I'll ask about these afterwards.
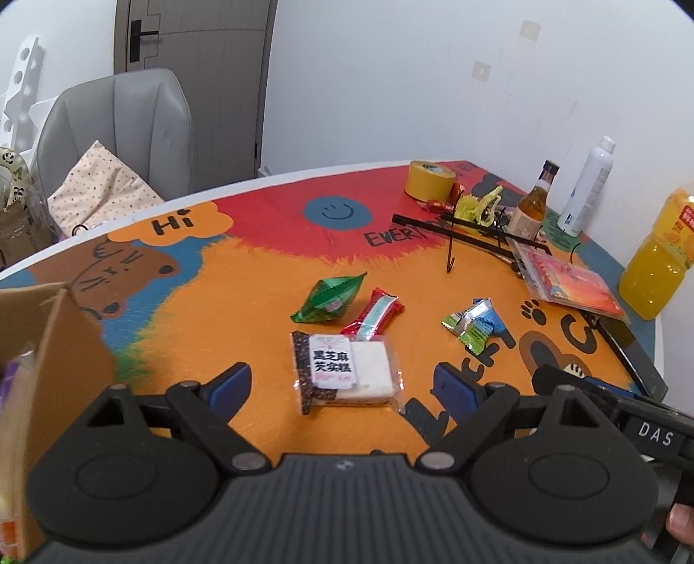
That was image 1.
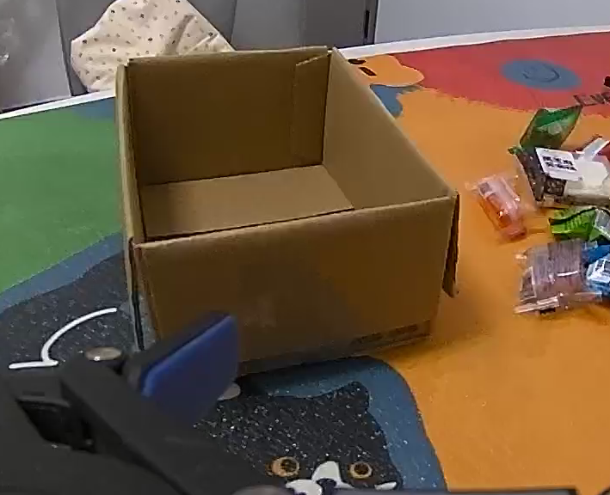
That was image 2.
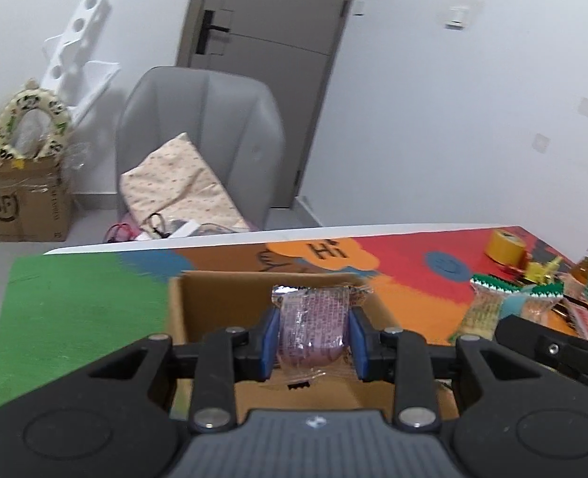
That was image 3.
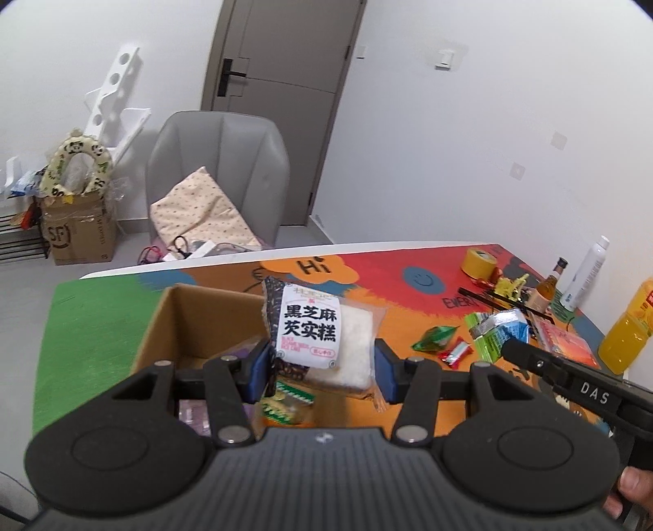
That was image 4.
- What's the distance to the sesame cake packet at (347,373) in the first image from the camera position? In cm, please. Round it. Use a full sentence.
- The sesame cake packet at (347,373) in the first image sits 22 centimeters from the camera.
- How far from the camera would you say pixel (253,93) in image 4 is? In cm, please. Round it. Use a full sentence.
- The camera's distance to pixel (253,93) in image 4 comes out to 155 centimeters.
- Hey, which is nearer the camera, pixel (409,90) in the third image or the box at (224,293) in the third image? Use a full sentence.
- The nearer to the camera, of pixel (409,90) in the third image and the box at (224,293) in the third image, is the box at (224,293) in the third image.
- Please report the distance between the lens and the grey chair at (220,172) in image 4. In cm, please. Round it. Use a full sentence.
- Seen from the camera, the grey chair at (220,172) in image 4 lies at a depth of 94 centimeters.
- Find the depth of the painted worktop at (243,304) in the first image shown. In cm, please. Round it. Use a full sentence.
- In camera coordinates, the painted worktop at (243,304) in the first image shown has a depth of 29 centimeters.
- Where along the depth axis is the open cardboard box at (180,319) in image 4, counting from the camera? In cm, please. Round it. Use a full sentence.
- The open cardboard box at (180,319) in image 4 is at a depth of 27 centimeters.
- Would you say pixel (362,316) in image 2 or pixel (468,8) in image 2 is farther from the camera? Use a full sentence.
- Comparing how far pixel (362,316) in image 2 and pixel (468,8) in image 2 are from the camera, the farther is pixel (468,8) in image 2.
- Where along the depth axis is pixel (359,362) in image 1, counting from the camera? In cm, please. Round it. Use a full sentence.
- Looking through the camera, pixel (359,362) in image 1 is about 24 centimeters away.
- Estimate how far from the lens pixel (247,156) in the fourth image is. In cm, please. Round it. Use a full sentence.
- In camera coordinates, pixel (247,156) in the fourth image has a depth of 93 centimeters.
